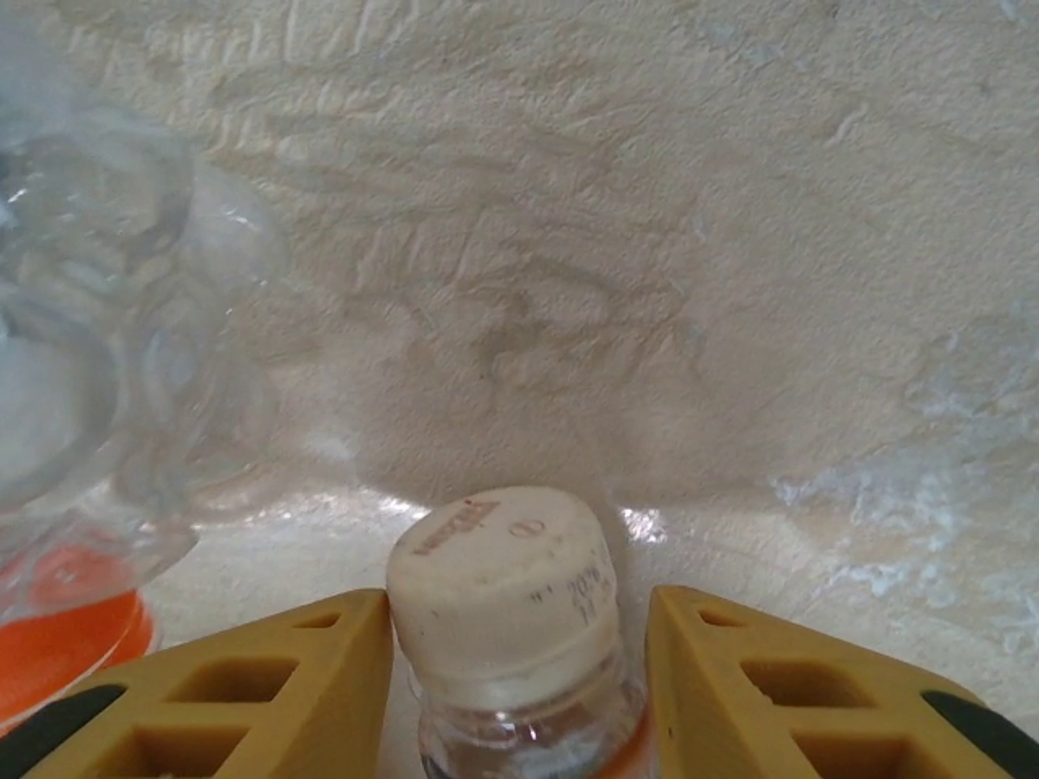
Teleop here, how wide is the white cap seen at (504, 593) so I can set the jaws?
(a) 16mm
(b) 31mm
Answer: b
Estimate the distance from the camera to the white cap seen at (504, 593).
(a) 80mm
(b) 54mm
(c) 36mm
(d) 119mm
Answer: a
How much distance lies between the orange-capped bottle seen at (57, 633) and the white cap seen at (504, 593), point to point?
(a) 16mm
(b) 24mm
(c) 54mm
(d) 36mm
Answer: c
